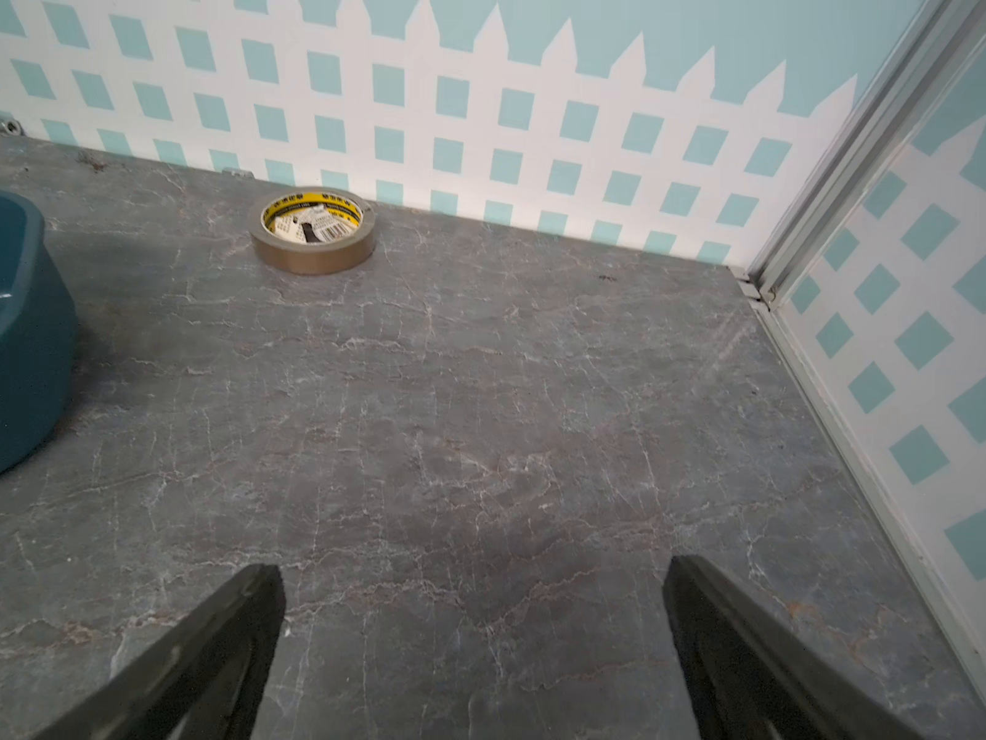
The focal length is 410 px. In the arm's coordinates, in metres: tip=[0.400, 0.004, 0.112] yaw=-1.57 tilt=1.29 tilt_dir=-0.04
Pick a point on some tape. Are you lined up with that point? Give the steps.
Tape: pixel (320, 258)
Spot straight below the gripper: (443, 695)
Error right in the picture ≈ -0.111 m
Error up in the picture ≈ 0.244 m
Picture right, in the arm's axes = (cos(yaw), sin(yaw)) = (cos(-1.57), sin(-1.57)) = (0.001, -1.000)
Picture up, in the arm's axes = (-sin(yaw), cos(yaw)) = (1.000, 0.001)
Move = error right * picture right + error up * picture up = -0.111 * (0.001, -1.000) + 0.244 * (1.000, 0.001) = (0.244, 0.111) m
Target = tip + move = (0.400, 0.004) + (0.244, 0.111) = (0.644, 0.115) m
Length of the move = sqrt(0.244^2 + 0.111^2) = 0.268 m
Lined up (within 0.02 m)? 0.268 >= 0.02, so no
